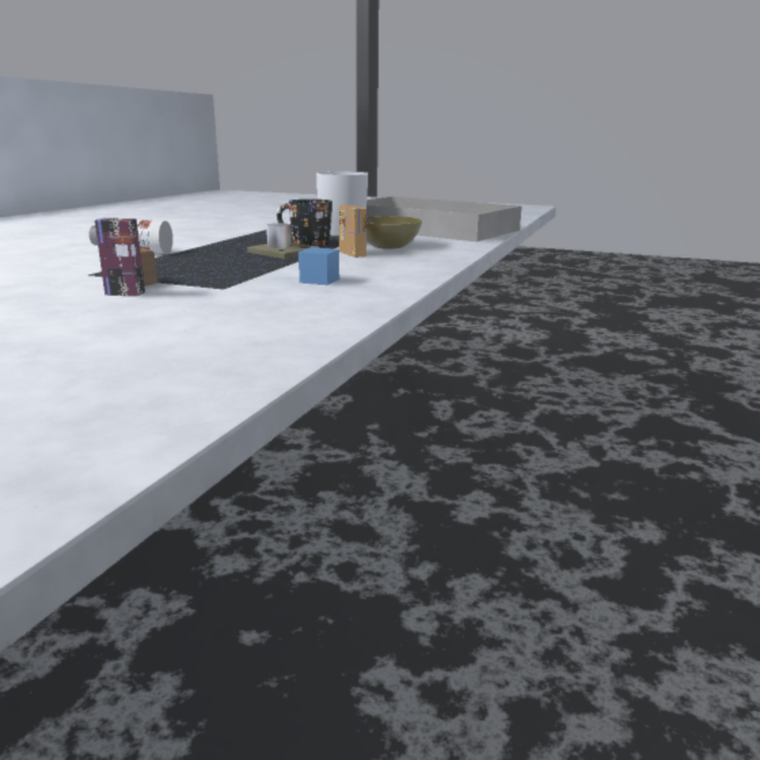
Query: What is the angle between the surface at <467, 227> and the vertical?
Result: 0 deg
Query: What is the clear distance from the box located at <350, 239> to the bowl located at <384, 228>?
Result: 2.3 cm
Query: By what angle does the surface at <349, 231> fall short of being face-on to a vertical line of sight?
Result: 90 deg
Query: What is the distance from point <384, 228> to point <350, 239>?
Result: 6.7 cm
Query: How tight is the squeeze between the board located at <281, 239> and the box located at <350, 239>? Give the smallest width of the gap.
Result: 3.1 cm
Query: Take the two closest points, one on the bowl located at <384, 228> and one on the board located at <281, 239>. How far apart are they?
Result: 7.7 cm
